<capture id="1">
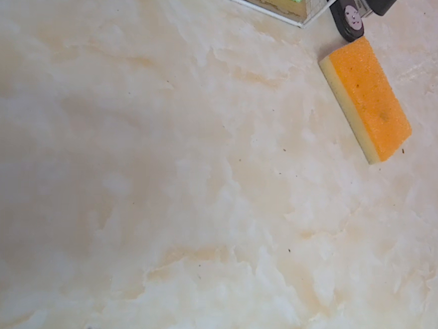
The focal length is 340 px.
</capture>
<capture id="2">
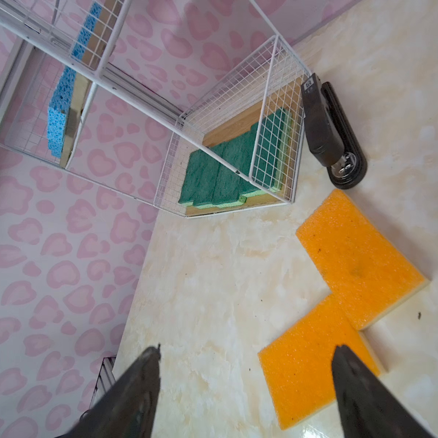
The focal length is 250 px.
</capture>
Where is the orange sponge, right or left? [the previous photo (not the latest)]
Right
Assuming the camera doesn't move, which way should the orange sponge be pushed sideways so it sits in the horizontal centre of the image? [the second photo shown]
Left
